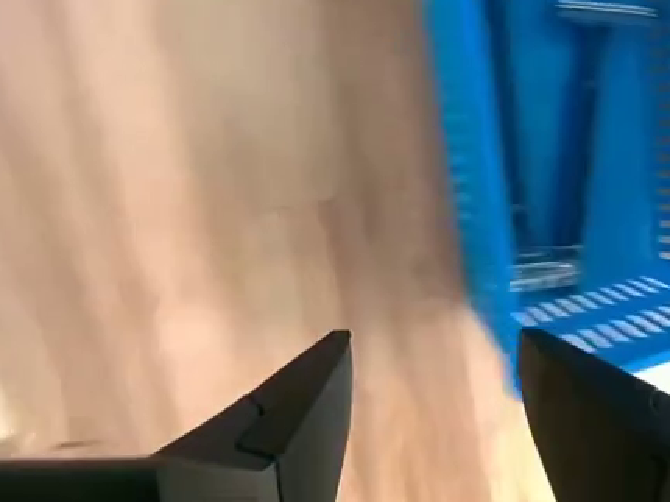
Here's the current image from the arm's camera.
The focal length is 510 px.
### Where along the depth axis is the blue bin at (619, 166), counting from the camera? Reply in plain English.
Maybe 21.4cm.

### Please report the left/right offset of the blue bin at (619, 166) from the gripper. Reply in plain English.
8.6cm to the right to line up with the blue bin at (619, 166).

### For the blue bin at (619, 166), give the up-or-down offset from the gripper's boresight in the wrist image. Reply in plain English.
I'd say 1.8cm up.

